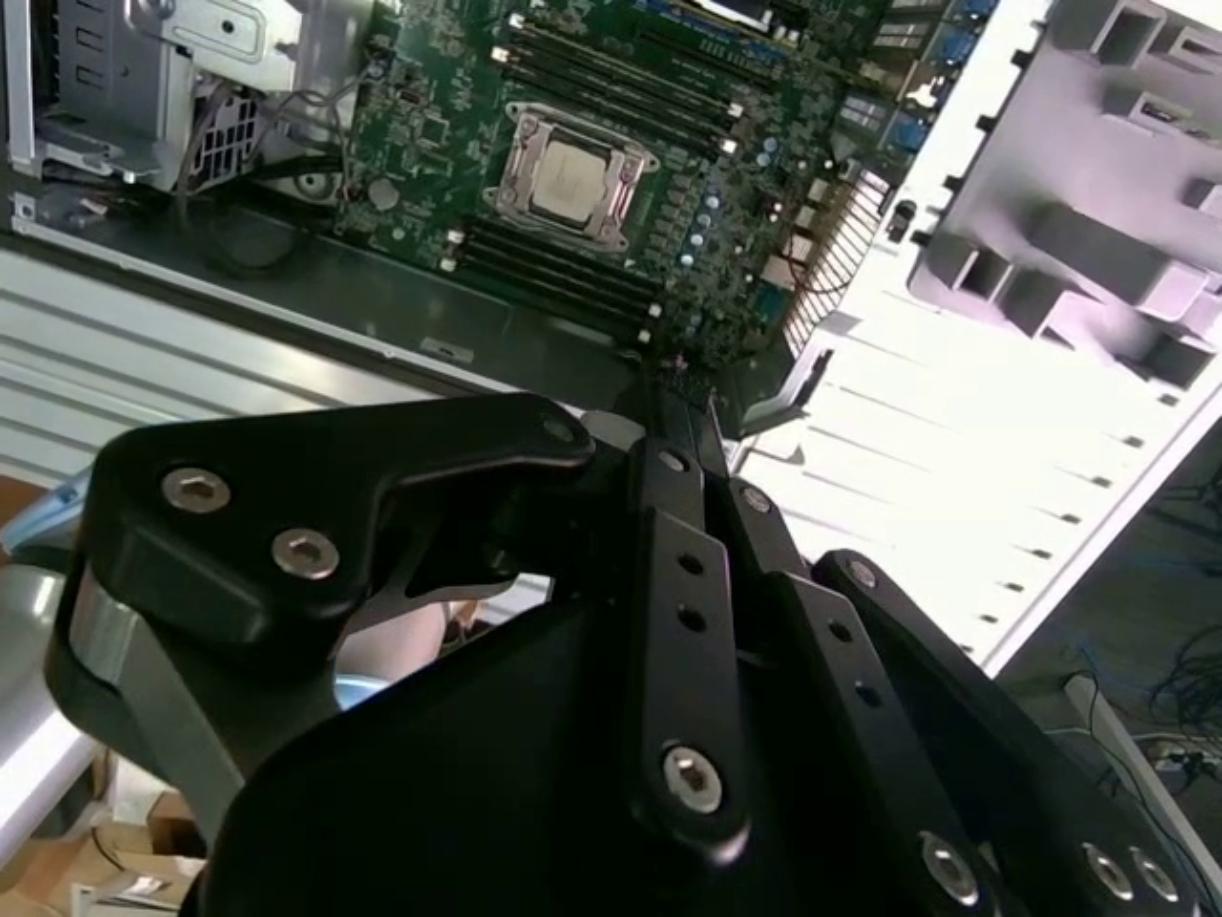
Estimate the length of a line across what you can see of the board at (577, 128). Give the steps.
Real size ≈ 28.6 cm
Edges: (369, 74), (808, 189)
Size in the image = √((808 − 369)² + (189 − 74)²) = 454 px
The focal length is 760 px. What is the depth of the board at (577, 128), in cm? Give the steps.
Depth = focal length × real size ÷ size in the image = 760 × 28.6 ÷ 454 = 47.9 cm
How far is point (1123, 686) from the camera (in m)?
1.886
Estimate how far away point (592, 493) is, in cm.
11.5
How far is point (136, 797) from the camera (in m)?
1.026
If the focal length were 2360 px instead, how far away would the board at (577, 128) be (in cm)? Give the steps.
Depth = focal length × real size ÷ size in the image = 2360 × 28.6 ÷ 454 = 148.7 cm
